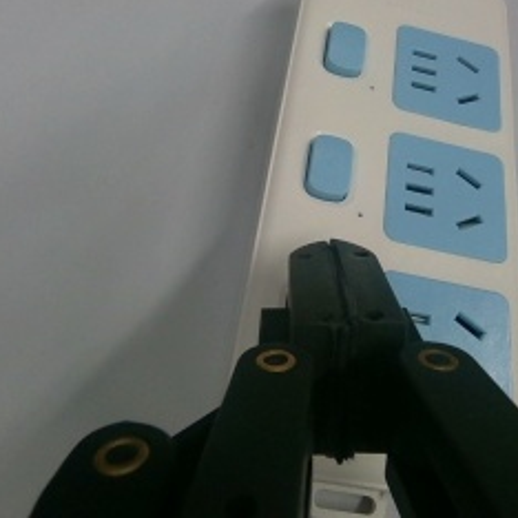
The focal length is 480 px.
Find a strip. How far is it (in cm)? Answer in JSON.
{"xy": [291, 120], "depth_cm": 13.0}
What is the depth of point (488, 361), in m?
0.115
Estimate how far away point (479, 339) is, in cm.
11.6
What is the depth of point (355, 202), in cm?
12.4
